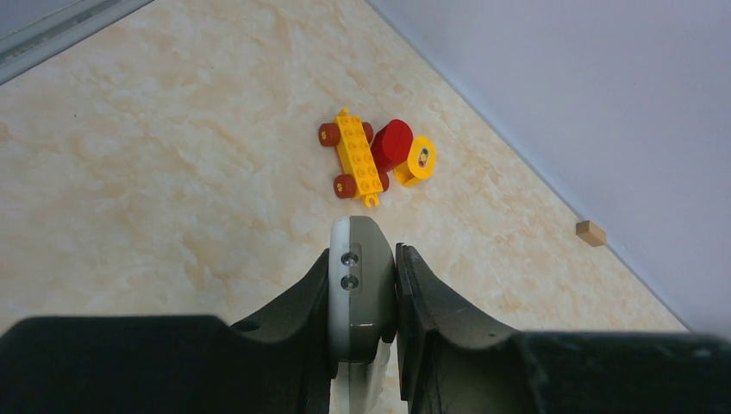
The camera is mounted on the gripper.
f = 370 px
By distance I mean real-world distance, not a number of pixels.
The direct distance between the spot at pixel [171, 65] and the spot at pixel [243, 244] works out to 19.7 cm.
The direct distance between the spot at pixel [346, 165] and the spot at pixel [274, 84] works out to 12.6 cm.
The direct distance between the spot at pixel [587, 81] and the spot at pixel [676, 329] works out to 56.6 cm.
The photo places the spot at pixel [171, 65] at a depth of 37.3 cm.
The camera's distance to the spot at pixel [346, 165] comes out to 42.4 cm.
